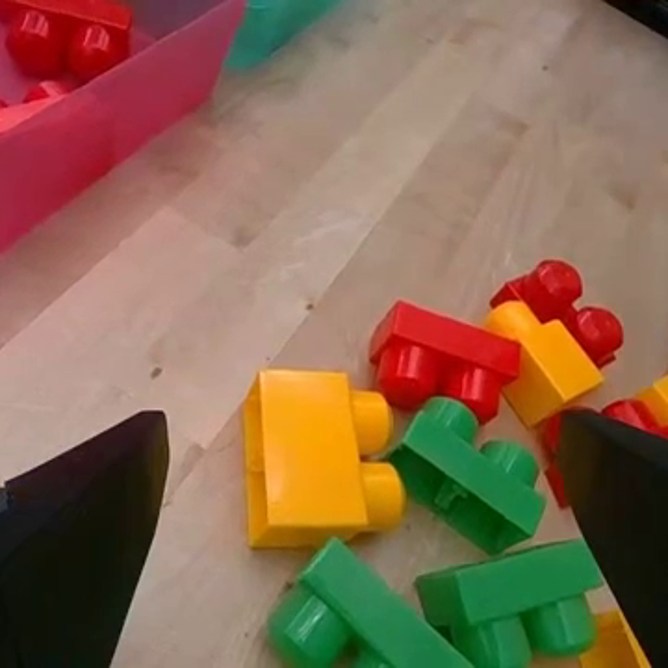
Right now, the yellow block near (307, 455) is 12 cm from the gripper tips.
